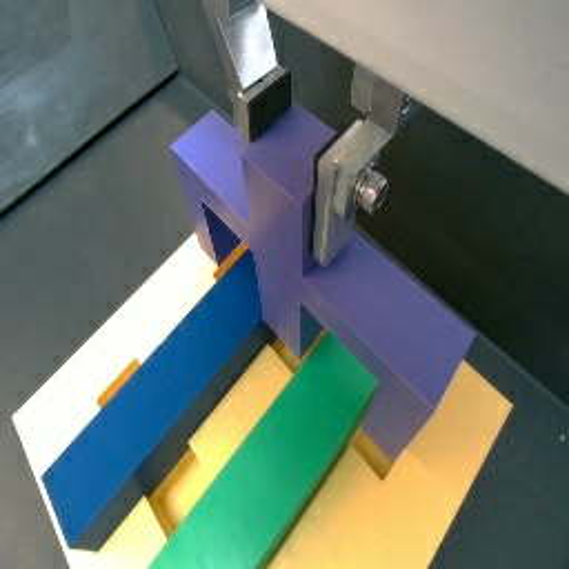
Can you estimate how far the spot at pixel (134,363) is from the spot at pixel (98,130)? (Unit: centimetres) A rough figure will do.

~28 centimeters.

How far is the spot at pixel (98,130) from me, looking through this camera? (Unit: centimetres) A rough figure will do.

~42 centimeters.

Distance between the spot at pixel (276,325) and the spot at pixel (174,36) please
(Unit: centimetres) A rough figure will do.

~37 centimeters.

